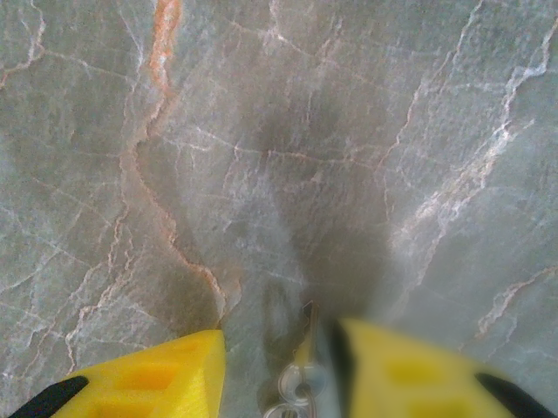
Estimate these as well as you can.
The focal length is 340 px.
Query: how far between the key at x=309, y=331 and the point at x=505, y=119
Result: 0.072 meters
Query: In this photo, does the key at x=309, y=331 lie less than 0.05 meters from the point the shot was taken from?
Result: No
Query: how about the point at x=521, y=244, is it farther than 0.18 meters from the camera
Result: No
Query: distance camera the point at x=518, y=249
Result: 0.088 meters
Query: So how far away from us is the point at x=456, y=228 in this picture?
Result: 0.087 meters
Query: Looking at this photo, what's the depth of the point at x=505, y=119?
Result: 0.082 meters
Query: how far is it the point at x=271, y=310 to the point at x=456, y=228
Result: 0.053 meters
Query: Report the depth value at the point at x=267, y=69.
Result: 0.081 meters
